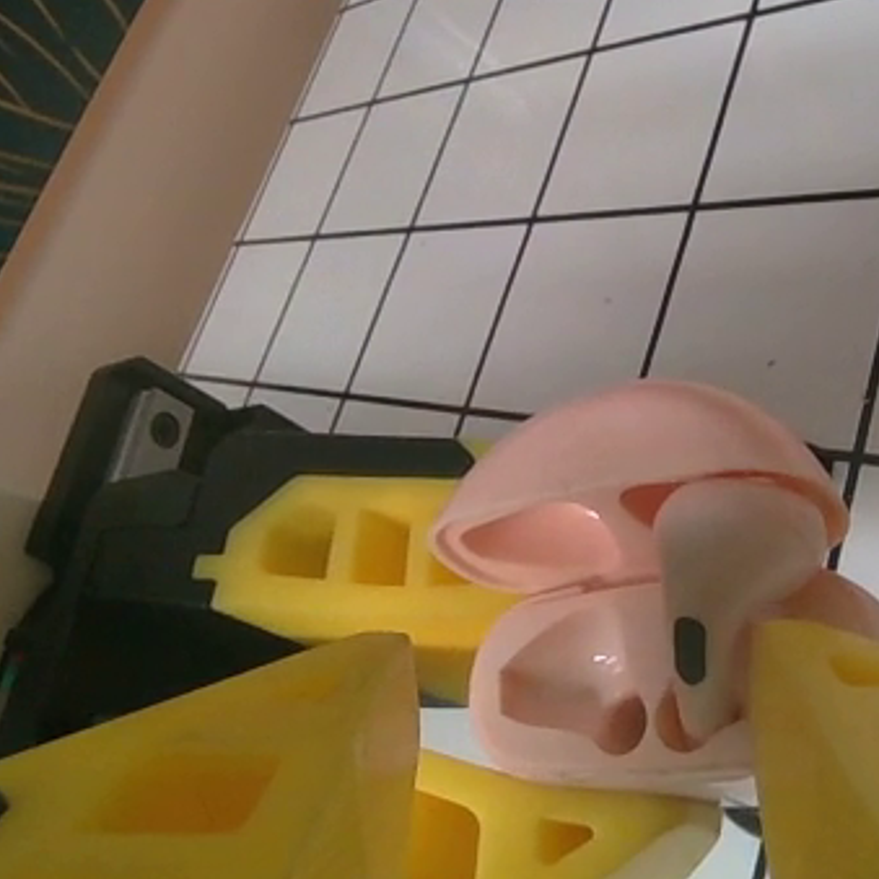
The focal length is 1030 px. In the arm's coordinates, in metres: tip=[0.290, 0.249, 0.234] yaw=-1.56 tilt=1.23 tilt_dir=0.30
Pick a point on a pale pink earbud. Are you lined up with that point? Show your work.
Pale pink earbud: at (740, 540)
Where the gripper would land if lowered straight down: (682, 721)
Gap right in the picture ≈ 0.014 m
Gap up in the picture ≈ 0.013 m
Picture right, in the arm's axes = (cos(yaw), sin(yaw)) = (cos(-1.56), sin(-1.56)) = (0.011, -1.000)
Picture up, in the arm's axes = (-sin(yaw), cos(yaw)) = (1.000, 0.011)
Move = gap right × picture right + gap up × picture up = 0.014 × (0.011, -1.000) + 0.013 × (1.000, 0.011) = (0.013, -0.014) m
Target = tip + move = (0.290, 0.249) + (0.013, -0.014) = (0.303, 0.235) m
Distance to move = √(0.013² + (-0.014)²) = 0.019 m
Lined up (within 0.02 m)? 0.019 < 0.02, so yes
